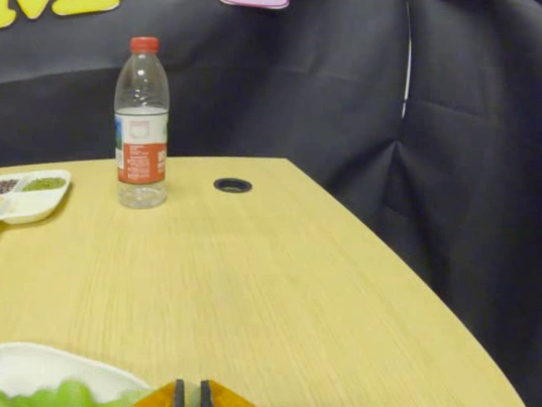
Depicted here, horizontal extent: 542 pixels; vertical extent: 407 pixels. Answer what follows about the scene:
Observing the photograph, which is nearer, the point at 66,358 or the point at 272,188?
the point at 66,358

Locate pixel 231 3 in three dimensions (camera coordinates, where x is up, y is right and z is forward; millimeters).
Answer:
(533, -56, 605)

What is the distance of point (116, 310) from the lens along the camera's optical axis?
0.216 meters

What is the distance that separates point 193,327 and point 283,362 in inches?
2.83

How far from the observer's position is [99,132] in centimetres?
63.0

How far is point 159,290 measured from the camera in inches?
9.75

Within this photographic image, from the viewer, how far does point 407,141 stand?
806 mm

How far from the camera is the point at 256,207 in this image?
431 mm

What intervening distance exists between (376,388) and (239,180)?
1.337 feet

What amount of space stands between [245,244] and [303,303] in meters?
0.106

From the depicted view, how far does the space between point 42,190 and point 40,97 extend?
0.347 m

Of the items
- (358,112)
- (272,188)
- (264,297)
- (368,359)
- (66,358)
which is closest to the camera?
(66,358)

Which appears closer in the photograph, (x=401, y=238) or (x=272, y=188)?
(x=272, y=188)

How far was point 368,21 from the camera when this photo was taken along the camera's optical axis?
0.691m

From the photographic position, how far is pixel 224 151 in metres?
0.767

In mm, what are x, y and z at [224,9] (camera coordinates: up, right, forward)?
(514, -74, 610)

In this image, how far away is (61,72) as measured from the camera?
536 mm

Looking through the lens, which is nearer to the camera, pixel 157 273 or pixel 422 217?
pixel 157 273

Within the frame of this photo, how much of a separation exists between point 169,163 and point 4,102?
1.411 ft

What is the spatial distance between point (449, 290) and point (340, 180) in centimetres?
43.8

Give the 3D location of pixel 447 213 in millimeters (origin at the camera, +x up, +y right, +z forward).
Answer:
(-12, 436, 709)

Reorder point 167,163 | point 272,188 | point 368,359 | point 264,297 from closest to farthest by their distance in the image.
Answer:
point 368,359 → point 264,297 → point 272,188 → point 167,163

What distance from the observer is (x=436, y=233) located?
0.741m
